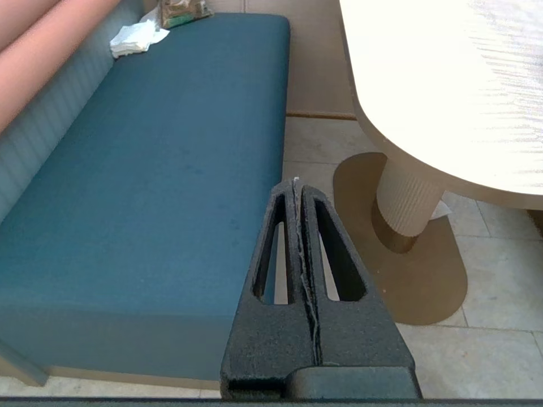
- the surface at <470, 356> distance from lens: 106 cm
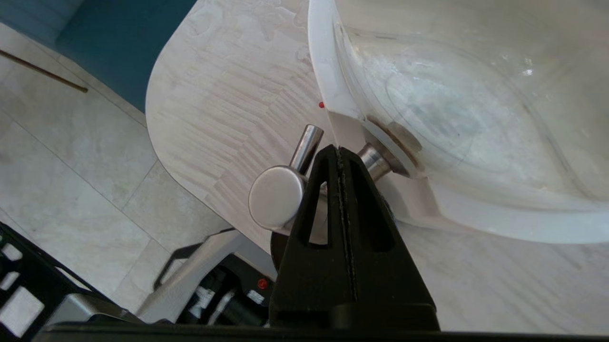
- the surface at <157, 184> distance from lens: 135 cm
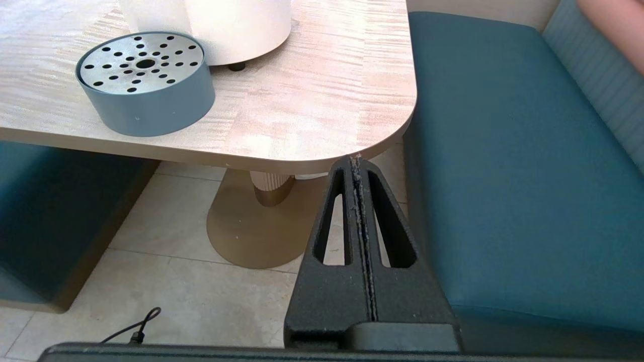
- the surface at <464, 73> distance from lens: 97 cm
